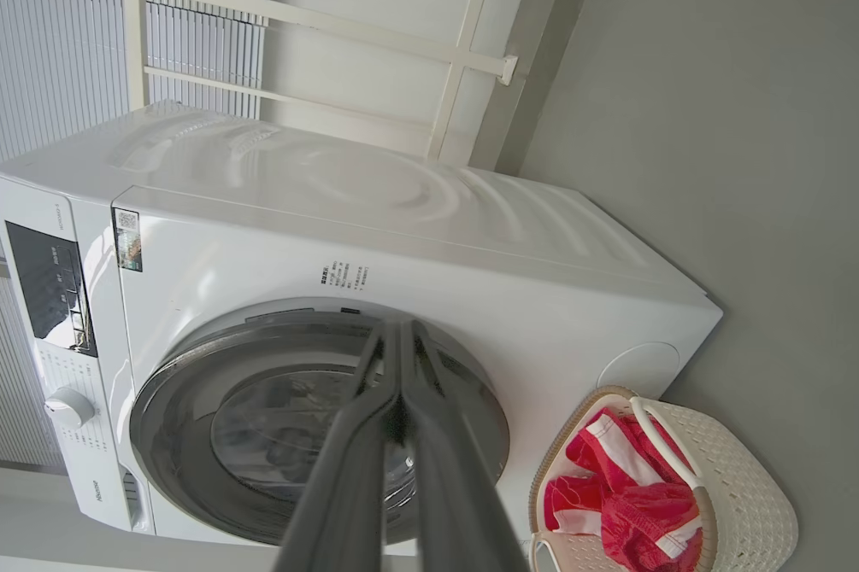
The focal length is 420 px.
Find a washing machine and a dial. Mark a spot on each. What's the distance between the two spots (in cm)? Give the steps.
Washing machine: pixel (396, 239), depth ≈ 46.8 cm
Dial: pixel (67, 405), depth ≈ 52.7 cm
Difference in the image plane ≈ 46.3 cm
Depth difference = 52.7 - 46.8 = 5.9 cm
Distance = sqrt(difference in the image plane^2 + depth difference^2) = sqrt(46.3^2 + 5.9^2) = 46.7 cm
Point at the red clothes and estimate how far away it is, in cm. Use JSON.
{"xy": [626, 496], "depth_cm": 44.9}
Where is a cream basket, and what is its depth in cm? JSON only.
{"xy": [755, 496], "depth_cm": 39.1}
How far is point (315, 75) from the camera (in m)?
1.311
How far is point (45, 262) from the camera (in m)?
0.440
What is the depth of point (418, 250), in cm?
45.8
